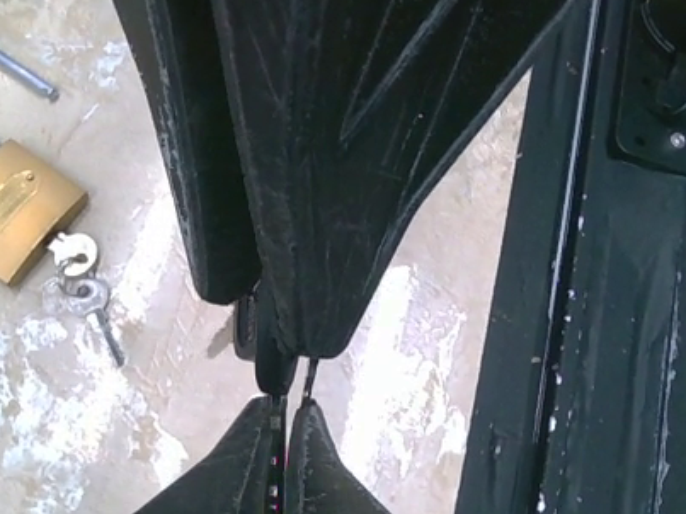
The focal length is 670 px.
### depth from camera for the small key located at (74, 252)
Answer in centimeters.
Roughly 31.3 centimeters

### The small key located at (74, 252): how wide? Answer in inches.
Roughly 0.8 inches

